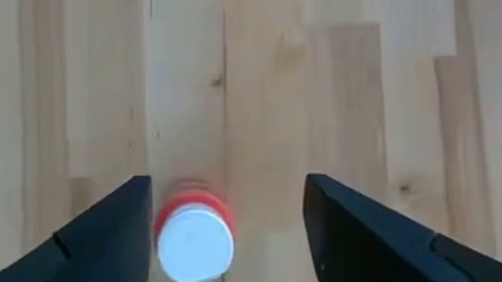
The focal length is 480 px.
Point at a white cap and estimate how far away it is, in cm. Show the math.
Position in the image: (194, 239)
Opposite edges: (167, 274), (222, 219)
Apparent size = √((222 - 167)² + (274 - 219)²) = 78 px
True size ≈ 2.7 cm
Depth = focal length · true size / apparent size = 480 · 2.7 / 78 = 16.6 cm
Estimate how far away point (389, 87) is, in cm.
26.9
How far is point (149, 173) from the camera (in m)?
0.266
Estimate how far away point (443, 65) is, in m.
0.269
